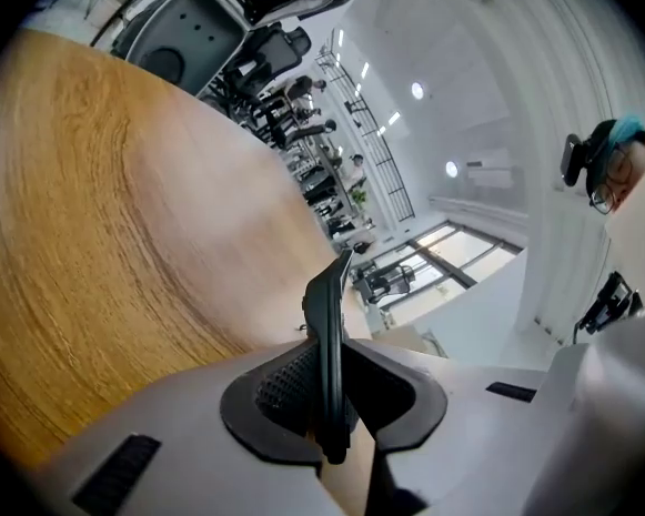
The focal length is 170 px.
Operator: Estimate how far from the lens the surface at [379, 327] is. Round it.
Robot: approximately 106 in
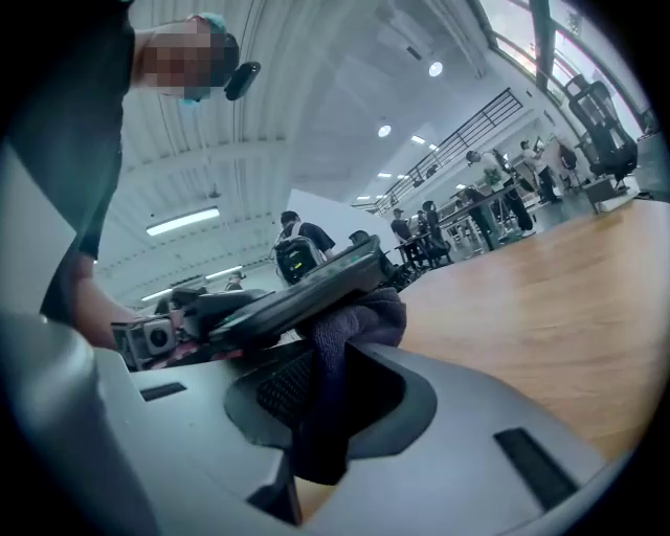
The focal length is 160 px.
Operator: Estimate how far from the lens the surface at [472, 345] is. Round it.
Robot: approximately 7 in
